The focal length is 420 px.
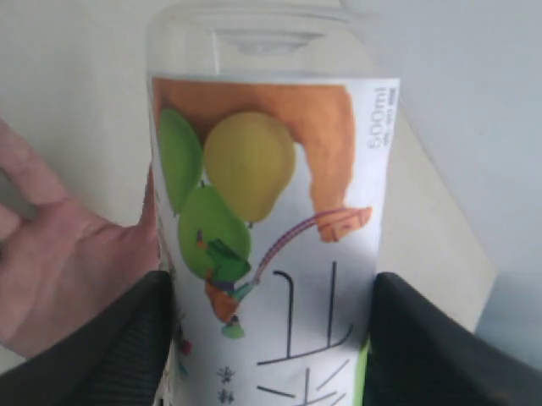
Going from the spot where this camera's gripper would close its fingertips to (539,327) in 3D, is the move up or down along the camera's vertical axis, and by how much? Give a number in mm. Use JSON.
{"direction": "down", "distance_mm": 215}

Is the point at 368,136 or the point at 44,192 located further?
the point at 44,192

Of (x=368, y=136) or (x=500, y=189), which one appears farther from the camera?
(x=500, y=189)

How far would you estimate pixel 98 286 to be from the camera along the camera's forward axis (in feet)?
0.630

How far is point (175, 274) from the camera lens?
3.86 inches

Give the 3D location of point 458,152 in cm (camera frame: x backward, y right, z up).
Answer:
(-47.9, 21.5, 3.8)

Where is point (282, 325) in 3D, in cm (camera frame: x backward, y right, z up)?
(-9.6, 0.3, -3.2)

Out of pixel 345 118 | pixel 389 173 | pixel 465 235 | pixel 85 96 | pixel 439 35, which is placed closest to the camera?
pixel 345 118

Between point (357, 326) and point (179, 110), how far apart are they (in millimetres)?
69

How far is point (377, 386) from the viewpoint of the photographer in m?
0.114

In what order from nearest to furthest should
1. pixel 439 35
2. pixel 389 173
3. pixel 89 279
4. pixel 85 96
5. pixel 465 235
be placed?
pixel 89 279 < pixel 85 96 < pixel 439 35 < pixel 389 173 < pixel 465 235

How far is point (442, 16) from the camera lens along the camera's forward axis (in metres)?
0.346

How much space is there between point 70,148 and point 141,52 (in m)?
0.082

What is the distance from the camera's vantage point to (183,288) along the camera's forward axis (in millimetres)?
97

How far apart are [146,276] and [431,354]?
71mm

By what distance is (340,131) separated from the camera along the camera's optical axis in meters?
0.086

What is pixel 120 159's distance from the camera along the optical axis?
0.962ft

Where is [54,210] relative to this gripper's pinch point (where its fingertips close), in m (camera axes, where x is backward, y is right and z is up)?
(-0.089, -0.106, 0.020)

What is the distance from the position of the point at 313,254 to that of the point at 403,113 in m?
0.422

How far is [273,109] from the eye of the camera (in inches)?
3.12

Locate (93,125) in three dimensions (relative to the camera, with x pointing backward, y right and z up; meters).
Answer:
(-0.280, -0.117, 0.040)

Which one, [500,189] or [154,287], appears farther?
[500,189]

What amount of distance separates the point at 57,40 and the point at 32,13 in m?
0.019

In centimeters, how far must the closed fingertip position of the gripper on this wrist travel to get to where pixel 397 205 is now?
39.9

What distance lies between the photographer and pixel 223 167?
0.272 ft

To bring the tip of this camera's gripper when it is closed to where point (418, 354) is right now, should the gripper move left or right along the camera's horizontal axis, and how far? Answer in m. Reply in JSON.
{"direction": "right", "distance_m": 0.031}

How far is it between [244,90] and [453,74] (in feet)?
1.204
